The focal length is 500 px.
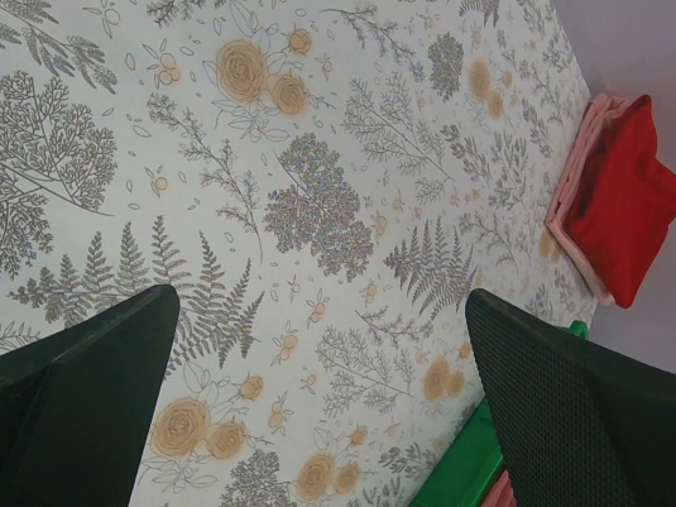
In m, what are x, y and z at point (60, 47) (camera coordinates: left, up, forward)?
(0.143, 0.106, 0.244)

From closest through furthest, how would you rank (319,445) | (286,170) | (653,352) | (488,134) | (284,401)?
1. (286,170)
2. (284,401)
3. (319,445)
4. (488,134)
5. (653,352)

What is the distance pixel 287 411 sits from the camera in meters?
0.387

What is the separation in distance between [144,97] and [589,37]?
1.964 ft

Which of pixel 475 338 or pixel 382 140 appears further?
pixel 382 140

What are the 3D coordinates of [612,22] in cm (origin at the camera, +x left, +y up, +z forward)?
(-33.8, 28.5, 60.7)

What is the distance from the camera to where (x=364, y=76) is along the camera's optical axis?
395mm

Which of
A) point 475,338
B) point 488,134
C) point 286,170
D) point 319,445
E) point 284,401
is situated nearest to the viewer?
point 475,338

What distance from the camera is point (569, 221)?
65.1cm

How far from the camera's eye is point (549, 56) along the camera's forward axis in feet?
1.983

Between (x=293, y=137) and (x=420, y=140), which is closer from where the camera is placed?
(x=293, y=137)

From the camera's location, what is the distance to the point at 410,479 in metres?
0.517

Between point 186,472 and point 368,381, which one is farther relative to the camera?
point 368,381

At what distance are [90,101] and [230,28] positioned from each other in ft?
0.337

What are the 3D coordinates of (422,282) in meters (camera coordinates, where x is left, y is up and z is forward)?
(-0.082, -0.028, 0.485)

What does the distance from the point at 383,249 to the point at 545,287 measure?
34.5 centimetres

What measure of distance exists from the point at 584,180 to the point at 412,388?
0.374 m

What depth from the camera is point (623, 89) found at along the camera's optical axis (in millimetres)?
691

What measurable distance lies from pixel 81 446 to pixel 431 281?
426mm

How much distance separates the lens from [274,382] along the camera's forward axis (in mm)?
375

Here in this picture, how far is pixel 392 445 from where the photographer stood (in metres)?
0.487

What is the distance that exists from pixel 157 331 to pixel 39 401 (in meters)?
0.055

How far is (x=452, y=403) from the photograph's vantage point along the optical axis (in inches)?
21.86
